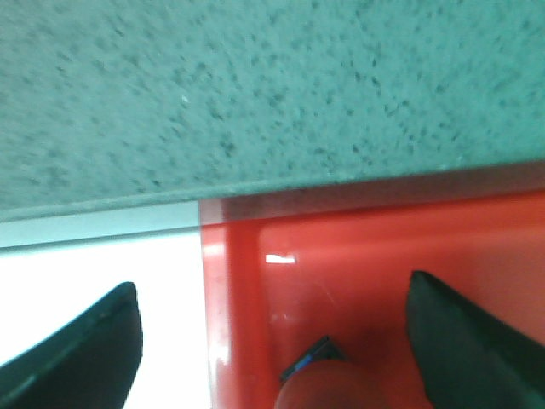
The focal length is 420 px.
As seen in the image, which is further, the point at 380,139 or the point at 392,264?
the point at 392,264

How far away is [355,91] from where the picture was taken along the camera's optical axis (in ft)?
0.445

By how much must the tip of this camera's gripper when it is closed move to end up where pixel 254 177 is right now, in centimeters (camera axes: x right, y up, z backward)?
(-0.8, 3.7, -1.6)

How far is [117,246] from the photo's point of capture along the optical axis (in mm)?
230

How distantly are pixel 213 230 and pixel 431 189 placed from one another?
0.096m

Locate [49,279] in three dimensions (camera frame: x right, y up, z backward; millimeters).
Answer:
(-120, -46, -230)

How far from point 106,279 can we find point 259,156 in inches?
5.43

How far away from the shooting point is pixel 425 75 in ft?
0.442

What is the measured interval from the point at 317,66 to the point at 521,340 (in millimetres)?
97

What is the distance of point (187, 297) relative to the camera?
22.0 centimetres

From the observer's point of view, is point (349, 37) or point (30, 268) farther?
point (30, 268)

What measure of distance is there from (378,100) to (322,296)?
0.112 meters

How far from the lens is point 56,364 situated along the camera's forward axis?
0.245 feet

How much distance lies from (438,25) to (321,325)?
14.2 cm

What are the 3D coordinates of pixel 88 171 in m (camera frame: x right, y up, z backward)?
(-0.059, 0.007, -0.138)

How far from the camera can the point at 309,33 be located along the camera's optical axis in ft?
0.466

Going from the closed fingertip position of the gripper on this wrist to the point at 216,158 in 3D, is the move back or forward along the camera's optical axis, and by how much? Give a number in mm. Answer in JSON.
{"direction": "forward", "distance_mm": 18}

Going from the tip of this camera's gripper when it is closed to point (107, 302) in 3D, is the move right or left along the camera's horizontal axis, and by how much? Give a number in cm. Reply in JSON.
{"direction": "left", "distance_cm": 4.1}

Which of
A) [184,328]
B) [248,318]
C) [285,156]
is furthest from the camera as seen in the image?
[184,328]

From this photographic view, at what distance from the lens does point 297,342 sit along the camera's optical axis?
0.678ft

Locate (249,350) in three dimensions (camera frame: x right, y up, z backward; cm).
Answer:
(-0.9, -7.1, -19.2)

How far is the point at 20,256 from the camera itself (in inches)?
9.22

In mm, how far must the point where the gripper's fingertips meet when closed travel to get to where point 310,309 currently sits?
98

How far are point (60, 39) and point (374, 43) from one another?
0.110 meters

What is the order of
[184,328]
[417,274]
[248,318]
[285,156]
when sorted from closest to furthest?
[417,274] < [285,156] < [248,318] < [184,328]

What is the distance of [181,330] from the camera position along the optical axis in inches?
8.52

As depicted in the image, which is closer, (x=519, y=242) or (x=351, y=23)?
(x=351, y=23)
